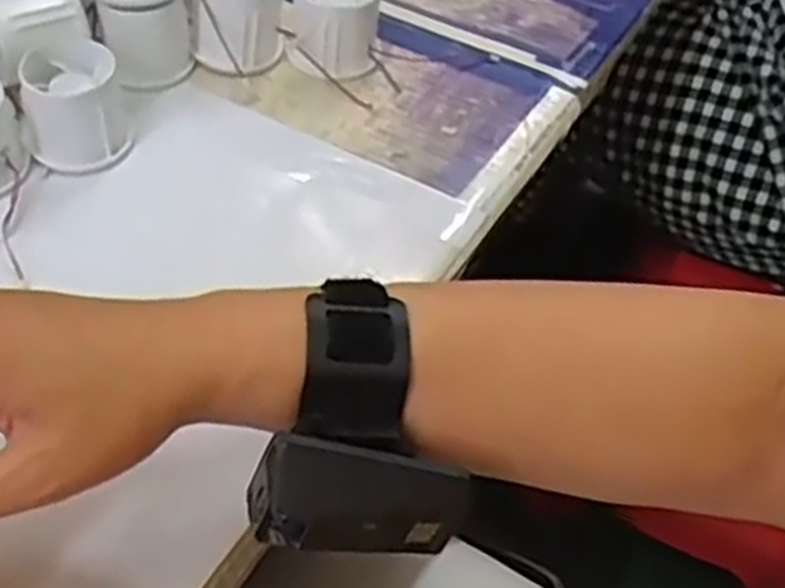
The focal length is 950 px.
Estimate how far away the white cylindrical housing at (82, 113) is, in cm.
52.2
